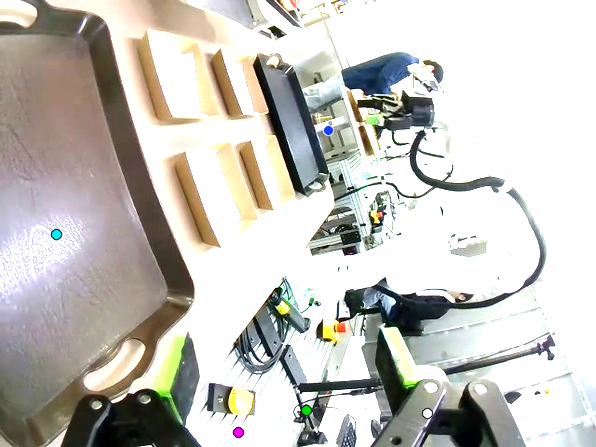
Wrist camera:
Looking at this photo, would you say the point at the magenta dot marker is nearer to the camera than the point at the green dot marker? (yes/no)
Yes.

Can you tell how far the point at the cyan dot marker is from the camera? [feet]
0.8 feet.

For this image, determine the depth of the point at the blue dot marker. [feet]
9.0 feet.

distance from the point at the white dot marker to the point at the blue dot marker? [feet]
9.3 feet.

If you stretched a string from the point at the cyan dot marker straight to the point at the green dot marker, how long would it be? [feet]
2.6 feet.

